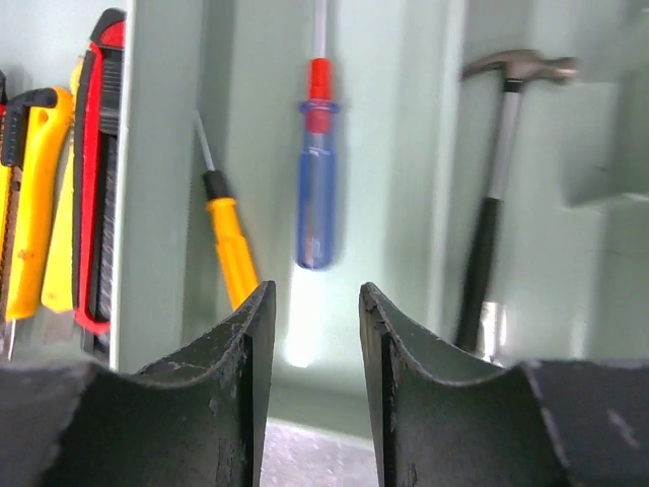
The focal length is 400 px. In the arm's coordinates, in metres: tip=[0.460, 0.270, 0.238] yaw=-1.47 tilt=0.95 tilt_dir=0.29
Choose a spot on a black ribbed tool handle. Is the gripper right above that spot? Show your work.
Black ribbed tool handle: at (479, 268)
Where the gripper would land: (381, 273)
Gap right in the picture ≈ 0.081 m
Gap up in the picture ≈ 0.004 m
Picture right, in the arm's axes = (cos(yaw), sin(yaw)) = (cos(-1.47), sin(-1.47)) = (0.101, -0.995)
Picture up, in the arm's axes = (-sin(yaw), cos(yaw)) = (0.995, 0.101)
Move = gap right × picture right + gap up × picture up = 0.081 × (0.101, -0.995) + 0.004 × (0.995, 0.101) = (0.012, -0.080) m
Goal = tip + move = (0.460, 0.270) + (0.012, -0.080) = (0.472, 0.190) m
Length of the move = √(0.012² + (-0.080)²) = 0.081 m
Lined up (within 0.02 m)? 0.081 ≥ 0.02, so no
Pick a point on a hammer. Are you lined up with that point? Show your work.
Hammer: at (521, 66)
Where the gripper would land: (381, 273)
Gap right in the picture ≈ 0.116 m
Gap up in the picture ≈ 0.161 m
Picture right, in the arm's axes = (cos(yaw), sin(yaw)) = (cos(-1.47), sin(-1.47)) = (0.101, -0.995)
Picture up, in the arm's axes = (-sin(yaw), cos(yaw)) = (0.995, 0.101)
Move = gap right × picture right + gap up × picture up = 0.116 × (0.101, -0.995) + 0.161 × (0.995, 0.101) = (0.172, -0.099) m
Goal = tip + move = (0.460, 0.270) + (0.172, -0.099) = (0.632, 0.171) m
Length of the move = √(0.172² + (-0.099)²) = 0.198 m
Lined up (within 0.02 m)? 0.198 ≥ 0.02, so no
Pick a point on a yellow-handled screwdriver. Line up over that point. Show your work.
Yellow-handled screwdriver: at (233, 251)
Where the gripper would land: (381, 273)
Gap right in the picture ≈ -0.074 m
Gap up in the picture ≈ 0.018 m
Picture right, in the arm's axes = (cos(yaw), sin(yaw)) = (cos(-1.47), sin(-1.47)) = (0.101, -0.995)
Picture up, in the arm's axes = (-sin(yaw), cos(yaw)) = (0.995, 0.101)
Move = gap right × picture right + gap up × picture up = -0.074 × (0.101, -0.995) + 0.018 × (0.995, 0.101) = (0.010, 0.075) m
Goal = tip + move = (0.460, 0.270) + (0.010, 0.075) = (0.470, 0.345) m
Length of the move = √(0.010² + 0.075²) = 0.076 m
Lined up before the move (within 0.02 m)? 0.076 ≥ 0.02, so no
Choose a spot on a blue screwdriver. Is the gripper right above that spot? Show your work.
Blue screwdriver: at (316, 190)
Where the gripper would land: (381, 273)
Gap right in the picture ≈ -0.020 m
Gap up in the picture ≈ 0.051 m
Picture right, in the arm's axes = (cos(yaw), sin(yaw)) = (cos(-1.47), sin(-1.47)) = (0.101, -0.995)
Picture up, in the arm's axes = (-sin(yaw), cos(yaw)) = (0.995, 0.101)
Move = gap right × picture right + gap up × picture up = -0.020 × (0.101, -0.995) + 0.051 × (0.995, 0.101) = (0.049, 0.025) m
Goal = tip + move = (0.460, 0.270) + (0.049, 0.025) = (0.509, 0.295) m
Length of the move = √(0.049² + 0.025²) = 0.055 m
Lined up (within 0.02 m)? 0.055 ≥ 0.02, so no
